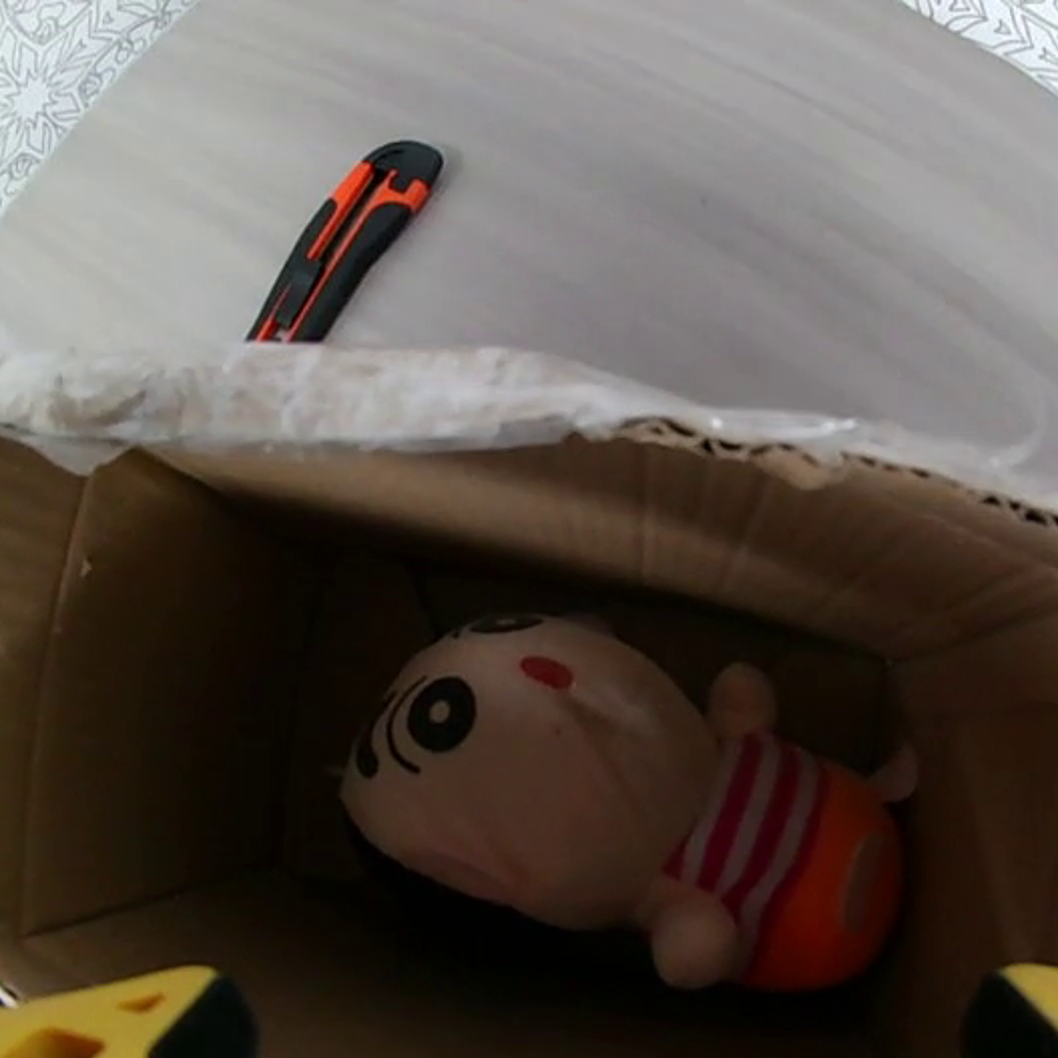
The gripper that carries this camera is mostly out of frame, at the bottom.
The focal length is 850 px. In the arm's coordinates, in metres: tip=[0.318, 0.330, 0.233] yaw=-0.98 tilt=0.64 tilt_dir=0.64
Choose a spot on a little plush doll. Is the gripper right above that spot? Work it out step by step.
Little plush doll: at (533, 765)
Spot straight below the gripper: (645, 880)
Gap right in the picture ~ -0.028 m
Gap up in the picture ~ 0.031 m
Picture right, in the arm's axes = (cos(yaw), sin(yaw)) = (cos(-0.98), sin(-0.98)) = (0.557, -0.830)
Picture up, in the arm's axes = (-sin(yaw), cos(yaw)) = (0.830, 0.557)
Move = gap right * picture right + gap up * picture up = -0.028 * (0.557, -0.830) + 0.031 * (0.830, 0.557) = (0.010, 0.041) m
Target = tip + move = (0.318, 0.330) + (0.010, 0.041) = (0.328, 0.371) m
Distance to move = sqrt(0.010**2 + 0.041**2) = 0.042 m
Lined up (within 0.02 m)? 0.042 >= 0.02, so no
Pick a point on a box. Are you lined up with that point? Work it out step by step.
Box: at (191, 621)
Spot straight below the gripper: (645, 880)
Gap right in the picture ~ -0.132 m
Gap up in the picture ~ 0.071 m
Picture right, in the arm's axes = (cos(yaw), sin(yaw)) = (cos(-0.98), sin(-0.98)) = (0.557, -0.830)
Picture up, in the arm's axes = (-sin(yaw), cos(yaw)) = (0.830, 0.557)
Move = gap right * picture right + gap up * picture up = -0.132 * (0.557, -0.830) + 0.071 * (0.830, 0.557) = (-0.015, 0.149) m
Target = tip + move = (0.318, 0.330) + (-0.015, 0.149) = (0.303, 0.479) m
Distance to move = sqrt((-0.015)**2 + 0.149**2) = 0.150 m
Lined up (within 0.02 m)? 0.150 >= 0.02, so no
